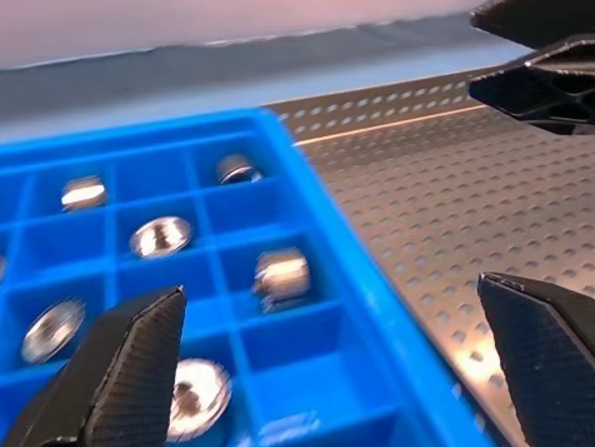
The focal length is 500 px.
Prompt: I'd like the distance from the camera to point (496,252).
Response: ~31.8cm

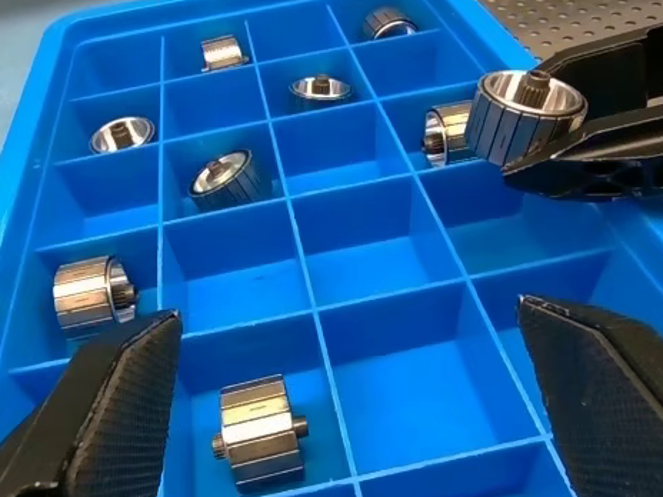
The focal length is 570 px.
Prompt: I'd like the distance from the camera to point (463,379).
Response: ~20.5cm

